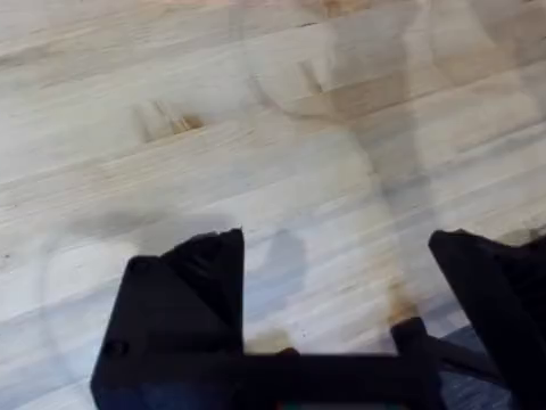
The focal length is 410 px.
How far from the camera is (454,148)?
0.599m

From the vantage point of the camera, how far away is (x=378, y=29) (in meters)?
0.579

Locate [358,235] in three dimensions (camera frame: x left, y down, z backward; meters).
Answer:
(-0.111, 0.039, -0.547)

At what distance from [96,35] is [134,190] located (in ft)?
0.608

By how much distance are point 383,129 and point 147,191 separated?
0.321 m

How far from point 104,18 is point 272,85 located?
21.4cm

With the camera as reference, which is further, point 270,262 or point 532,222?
point 532,222

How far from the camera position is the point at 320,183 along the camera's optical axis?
536mm

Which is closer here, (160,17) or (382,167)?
(160,17)

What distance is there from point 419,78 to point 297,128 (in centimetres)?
19.7

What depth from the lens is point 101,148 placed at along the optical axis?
0.461m

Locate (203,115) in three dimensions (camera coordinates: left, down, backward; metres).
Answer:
(0.085, -0.108, -0.499)

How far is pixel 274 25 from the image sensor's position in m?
0.535

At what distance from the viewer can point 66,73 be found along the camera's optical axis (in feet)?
1.494

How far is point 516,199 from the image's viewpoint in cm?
62.3

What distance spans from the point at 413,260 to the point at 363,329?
11.5cm

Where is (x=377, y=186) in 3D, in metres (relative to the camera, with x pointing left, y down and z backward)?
(-0.137, -0.025, -0.559)

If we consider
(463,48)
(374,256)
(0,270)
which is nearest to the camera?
(0,270)

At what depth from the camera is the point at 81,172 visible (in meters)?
0.453

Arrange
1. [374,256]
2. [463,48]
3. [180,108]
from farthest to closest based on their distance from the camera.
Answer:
1. [463,48]
2. [374,256]
3. [180,108]

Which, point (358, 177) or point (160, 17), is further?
point (358, 177)

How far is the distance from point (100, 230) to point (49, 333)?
0.399 feet

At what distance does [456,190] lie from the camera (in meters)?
0.595
